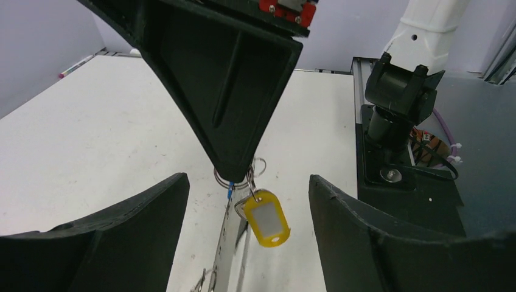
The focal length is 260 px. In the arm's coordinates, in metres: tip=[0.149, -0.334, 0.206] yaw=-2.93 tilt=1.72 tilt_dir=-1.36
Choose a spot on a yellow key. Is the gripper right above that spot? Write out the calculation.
Yellow key: at (262, 207)
Spot straight below the gripper: (247, 179)
Offset right in the image ≈ 0.009 m
Offset up in the image ≈ -0.012 m
Image right, in the arm's axes = (cos(yaw), sin(yaw)) = (cos(-2.93), sin(-2.93)) = (-0.978, -0.210)
Image up, in the arm's axes = (-sin(yaw), cos(yaw)) = (0.210, -0.978)
Move = offset right × image right + offset up × image up = 0.009 × (-0.978, -0.210) + (-0.012) × (0.210, -0.978) = (-0.011, 0.010) m
Target = tip + move = (0.149, -0.334) + (-0.011, 0.010) = (0.138, -0.324) m
Length of the move = √((-0.011)² + 0.010²) = 0.015 m
Lined up (within 0.02 m)? 0.015 < 0.02, so yes
